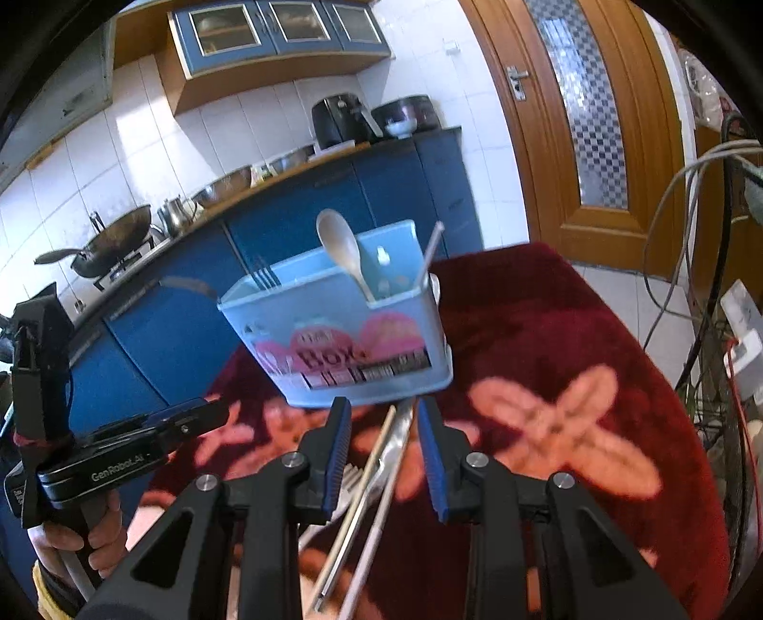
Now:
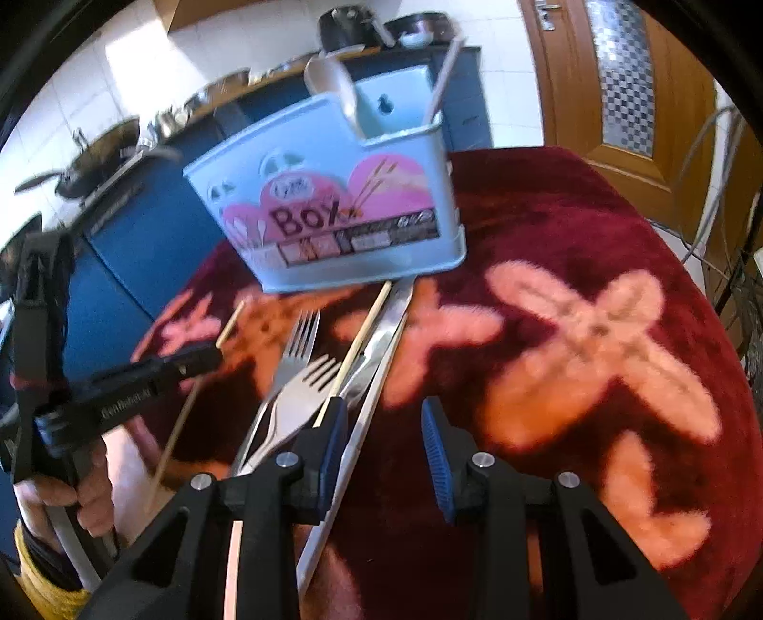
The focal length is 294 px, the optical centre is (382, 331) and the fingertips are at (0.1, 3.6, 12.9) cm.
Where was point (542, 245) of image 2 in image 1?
[515, 358]
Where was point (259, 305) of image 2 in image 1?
[287, 418]
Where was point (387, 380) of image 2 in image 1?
[397, 481]
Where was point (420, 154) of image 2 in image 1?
[415, 311]
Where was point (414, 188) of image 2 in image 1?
[410, 335]
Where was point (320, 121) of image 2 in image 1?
[337, 288]
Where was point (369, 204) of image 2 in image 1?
[376, 348]
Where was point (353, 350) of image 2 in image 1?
[371, 461]
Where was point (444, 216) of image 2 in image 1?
[434, 351]
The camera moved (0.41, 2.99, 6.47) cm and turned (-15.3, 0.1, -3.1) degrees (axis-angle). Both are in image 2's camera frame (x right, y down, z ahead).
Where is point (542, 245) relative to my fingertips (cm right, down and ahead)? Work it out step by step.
Match in image 1: (515, 358)
Lens distortion: too large to triangulate
Depth by eye ≈ 19.7 cm
Right of the camera ≈ 12.5 cm
Down from the camera ≈ -6.7 cm
From the fingertips = (right, down, depth) - fingertips = (12.5, -6.7, 19.7) - (0.1, 3.6, 12.9) = (12.4, -10.3, 6.8) cm
Is that point where the fingertips would close? no
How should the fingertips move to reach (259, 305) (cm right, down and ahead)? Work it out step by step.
Match in image 1: (287, 418)
Lens distortion: small
Corrected for the turn = (287, 418) rotated by (15.3, -0.1, 3.1) degrees = (288, 332)
Shift in x = 288 - 259 = 29 px
Pixels from centre = 288 - 382 = -94 px
Depth = (focal length × move right - pixels from centre × move ahead) / shift = (294 × 0.41 - (-94) × 6.47) / 29 = (120.54 - (-608.18)) / 29 = 728.72 / 29 = 25.1 cm
Right of the camera ≈ -11.3 cm
Down from the camera ≈ -2.4 cm
From the fingertips = (right, down, depth) - fingertips = (-11.3, -2.4, 25.1) - (0.1, 3.6, 12.9) = (-11.4, -6.0, 12.2) cm
Is that point where the fingertips would close? no
